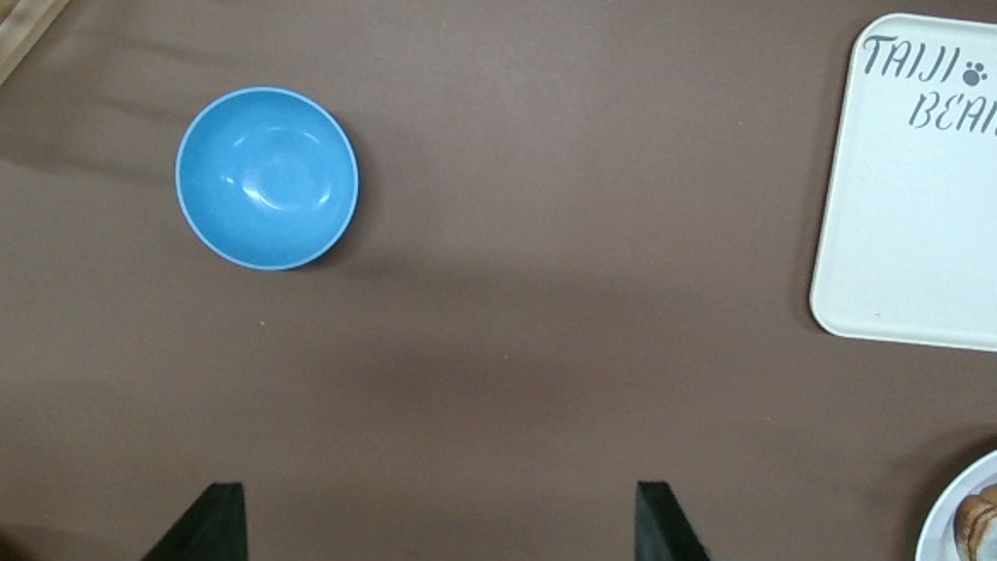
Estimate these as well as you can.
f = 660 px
Which way is the blue bowl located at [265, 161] from the hand, and how far along each of the hand's axes, in inches? left: 6.5 / up: 3.9 / forward: 14.6
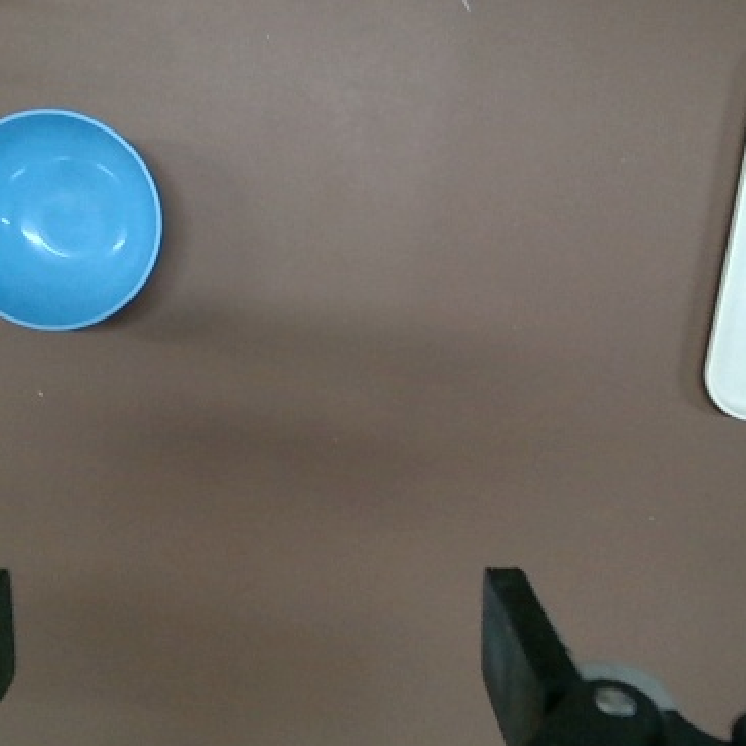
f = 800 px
Which way is the blue bowl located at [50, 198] from the hand, and how far along each of the hand's axes, in inches? left: 6.1 / up: 3.4 / forward: 14.4
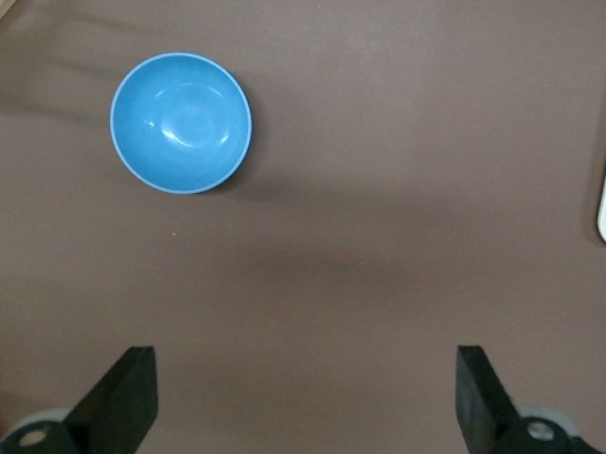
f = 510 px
Which way is the blue bowl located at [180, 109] from the hand, and how far along each of the hand's axes, in inches? left: 6.1 / up: 3.4 / forward: 14.4
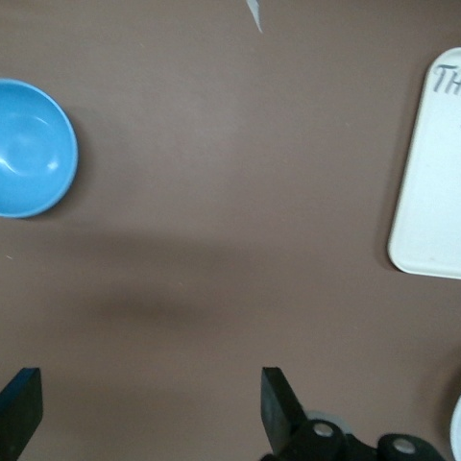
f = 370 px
Which way is the blue bowl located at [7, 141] from the hand, and how far along each of the hand's axes, in inches? left: 6.9 / up: 5.6 / forward: 10.0
